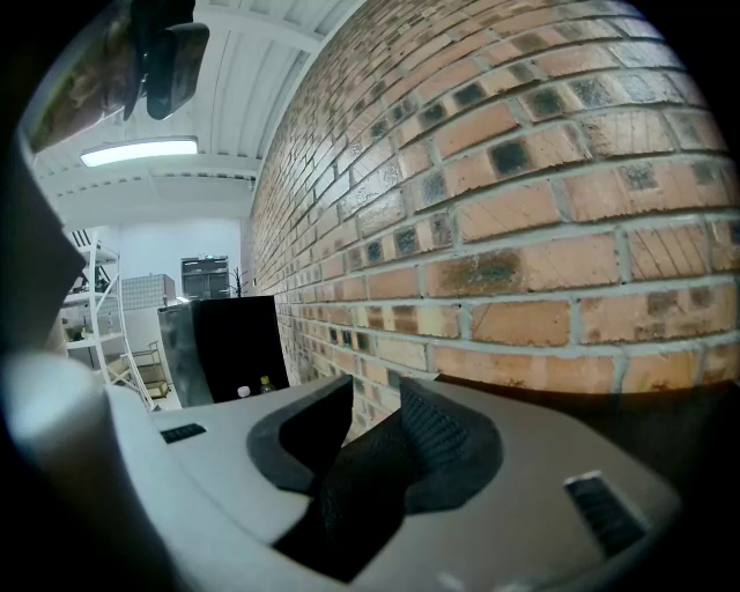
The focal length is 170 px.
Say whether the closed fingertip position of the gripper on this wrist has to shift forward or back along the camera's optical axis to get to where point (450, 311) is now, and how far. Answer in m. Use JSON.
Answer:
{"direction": "forward", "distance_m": 0.115}

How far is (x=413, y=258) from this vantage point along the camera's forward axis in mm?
257

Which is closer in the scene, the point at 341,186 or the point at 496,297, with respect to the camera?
the point at 496,297

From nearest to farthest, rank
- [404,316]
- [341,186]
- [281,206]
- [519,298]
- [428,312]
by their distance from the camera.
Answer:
1. [519,298]
2. [428,312]
3. [404,316]
4. [341,186]
5. [281,206]

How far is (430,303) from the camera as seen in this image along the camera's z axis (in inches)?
9.55

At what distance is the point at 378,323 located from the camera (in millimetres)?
330

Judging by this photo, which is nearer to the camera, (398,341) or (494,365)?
(494,365)

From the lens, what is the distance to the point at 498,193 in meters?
0.156

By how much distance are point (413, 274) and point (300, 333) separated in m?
0.623

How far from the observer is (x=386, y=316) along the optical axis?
0.312m

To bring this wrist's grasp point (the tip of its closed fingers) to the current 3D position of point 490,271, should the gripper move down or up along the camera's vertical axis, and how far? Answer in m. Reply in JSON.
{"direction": "up", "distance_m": 0.076}

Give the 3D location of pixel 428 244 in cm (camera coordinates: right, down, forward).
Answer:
(8.0, -6.6, 23.5)

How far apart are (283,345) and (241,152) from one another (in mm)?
2259

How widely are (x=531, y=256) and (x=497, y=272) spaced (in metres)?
0.041

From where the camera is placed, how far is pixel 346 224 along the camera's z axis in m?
0.375

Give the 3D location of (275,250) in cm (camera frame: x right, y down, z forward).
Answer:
(-55.0, -23.5, 91.4)

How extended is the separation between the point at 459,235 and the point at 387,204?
0.459 ft

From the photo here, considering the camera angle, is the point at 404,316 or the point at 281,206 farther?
the point at 281,206

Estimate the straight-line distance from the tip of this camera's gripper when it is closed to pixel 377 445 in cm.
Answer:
7.1

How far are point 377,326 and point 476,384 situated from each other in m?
0.199

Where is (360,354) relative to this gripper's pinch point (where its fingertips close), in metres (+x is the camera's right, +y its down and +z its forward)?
(-0.019, 0.093, 0.280)

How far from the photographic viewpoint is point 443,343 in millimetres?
233

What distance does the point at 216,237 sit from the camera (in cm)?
342.5

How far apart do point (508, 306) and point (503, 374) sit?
0.275 ft

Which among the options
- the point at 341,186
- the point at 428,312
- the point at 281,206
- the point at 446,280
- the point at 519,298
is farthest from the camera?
the point at 281,206

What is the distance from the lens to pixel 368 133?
0.291 metres

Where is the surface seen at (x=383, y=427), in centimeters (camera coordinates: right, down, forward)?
(1.1, 12.5, 13.6)
